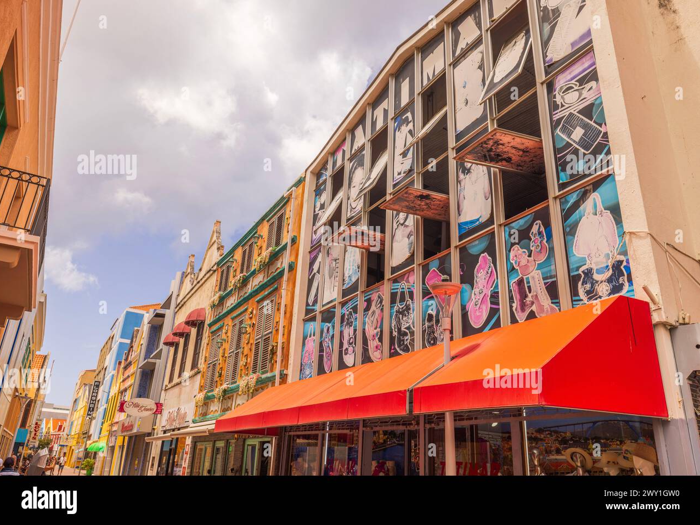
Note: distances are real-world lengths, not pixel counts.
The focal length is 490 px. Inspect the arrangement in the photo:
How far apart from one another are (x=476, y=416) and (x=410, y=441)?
1927mm

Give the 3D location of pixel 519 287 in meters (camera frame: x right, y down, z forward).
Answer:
(2.55, 0.38, 7.33)

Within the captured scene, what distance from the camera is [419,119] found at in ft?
36.5

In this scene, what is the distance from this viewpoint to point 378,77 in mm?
13210

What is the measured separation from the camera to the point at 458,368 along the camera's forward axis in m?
6.01

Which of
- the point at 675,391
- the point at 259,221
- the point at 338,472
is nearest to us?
the point at 675,391

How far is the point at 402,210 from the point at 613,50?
4.50 metres

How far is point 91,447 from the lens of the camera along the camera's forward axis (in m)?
39.7

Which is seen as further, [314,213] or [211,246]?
[211,246]

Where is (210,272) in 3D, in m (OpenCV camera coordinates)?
(-6.77, 0.51, 23.74)

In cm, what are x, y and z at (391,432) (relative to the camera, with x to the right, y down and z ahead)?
(80, 328, 944)

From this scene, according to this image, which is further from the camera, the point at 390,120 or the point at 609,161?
the point at 390,120

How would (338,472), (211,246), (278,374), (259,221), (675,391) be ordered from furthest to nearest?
(211,246)
(259,221)
(278,374)
(338,472)
(675,391)

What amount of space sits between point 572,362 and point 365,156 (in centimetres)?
942

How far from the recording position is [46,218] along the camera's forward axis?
12.5m

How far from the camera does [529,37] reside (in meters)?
8.50

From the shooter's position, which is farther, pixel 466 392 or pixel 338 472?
pixel 338 472

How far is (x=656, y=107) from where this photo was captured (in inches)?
282

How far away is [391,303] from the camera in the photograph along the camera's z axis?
10.4 meters

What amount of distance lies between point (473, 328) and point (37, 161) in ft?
30.1

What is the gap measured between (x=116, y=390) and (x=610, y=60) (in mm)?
45454

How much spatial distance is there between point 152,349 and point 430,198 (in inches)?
1105

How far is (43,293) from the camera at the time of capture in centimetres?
2667
